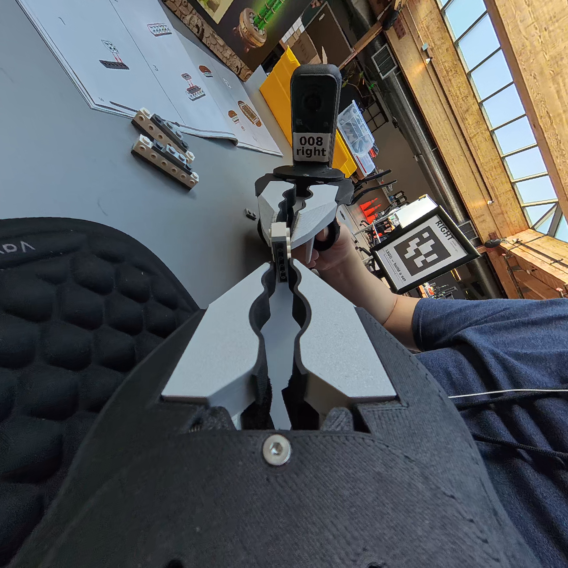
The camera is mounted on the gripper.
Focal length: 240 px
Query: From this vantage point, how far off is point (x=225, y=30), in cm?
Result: It's 39.8 cm away.
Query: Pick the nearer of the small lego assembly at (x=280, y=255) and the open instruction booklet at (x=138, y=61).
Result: It's the small lego assembly.
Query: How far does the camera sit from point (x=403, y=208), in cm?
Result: 431.8 cm or so.
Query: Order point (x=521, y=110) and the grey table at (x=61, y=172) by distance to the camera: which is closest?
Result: the grey table at (x=61, y=172)
